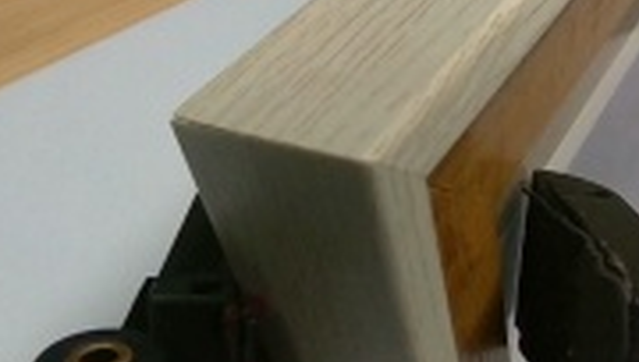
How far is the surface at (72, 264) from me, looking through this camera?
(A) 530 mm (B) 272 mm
B

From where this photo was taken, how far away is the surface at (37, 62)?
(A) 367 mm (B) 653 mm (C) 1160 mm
A

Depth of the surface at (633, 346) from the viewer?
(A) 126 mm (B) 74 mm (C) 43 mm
B

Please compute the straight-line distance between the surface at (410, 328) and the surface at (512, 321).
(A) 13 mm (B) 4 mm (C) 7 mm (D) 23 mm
D

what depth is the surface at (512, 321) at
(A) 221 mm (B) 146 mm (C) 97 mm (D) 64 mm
C

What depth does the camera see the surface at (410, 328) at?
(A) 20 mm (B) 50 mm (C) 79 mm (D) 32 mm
C

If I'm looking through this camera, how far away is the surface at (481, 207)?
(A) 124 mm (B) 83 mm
B

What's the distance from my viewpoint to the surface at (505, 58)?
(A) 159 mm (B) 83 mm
B

